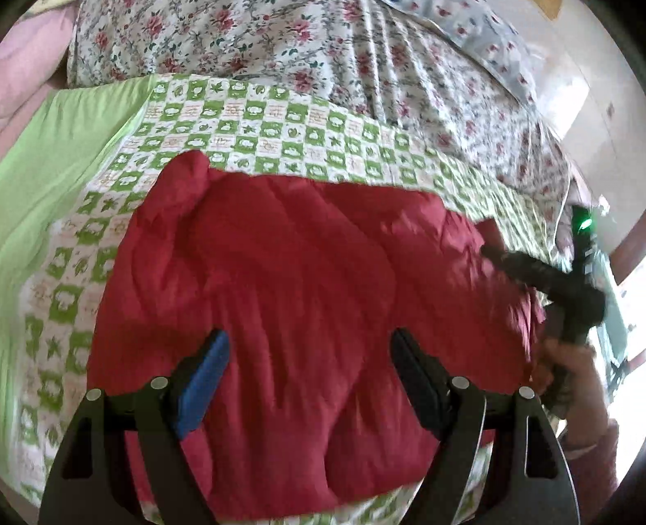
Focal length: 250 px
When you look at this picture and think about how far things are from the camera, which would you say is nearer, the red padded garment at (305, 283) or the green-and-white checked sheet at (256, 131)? red padded garment
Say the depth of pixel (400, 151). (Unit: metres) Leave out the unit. 0.507
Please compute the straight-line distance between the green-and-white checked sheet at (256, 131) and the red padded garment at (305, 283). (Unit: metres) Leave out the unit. 0.362
